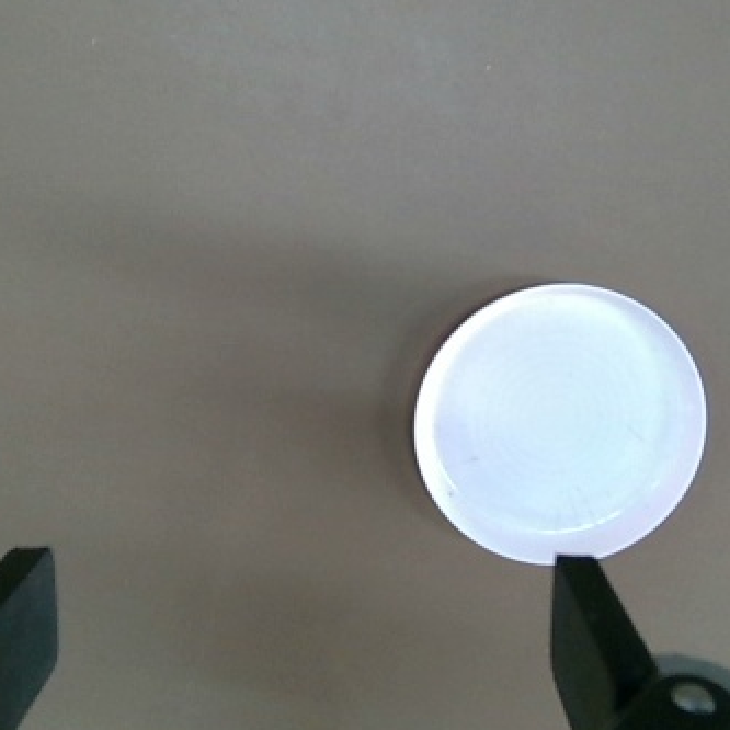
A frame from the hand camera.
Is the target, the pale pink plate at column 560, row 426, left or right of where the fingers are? That's right.
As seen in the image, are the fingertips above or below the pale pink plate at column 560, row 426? In the image, the fingertips are below the pale pink plate at column 560, row 426.
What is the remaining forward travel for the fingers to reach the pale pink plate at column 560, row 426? About 0.376 m, forward only.
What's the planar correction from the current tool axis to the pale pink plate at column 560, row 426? You'd move 0.139 m right and 0.088 m down.
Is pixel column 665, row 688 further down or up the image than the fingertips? In the image, pixel column 665, row 688 appears further down.
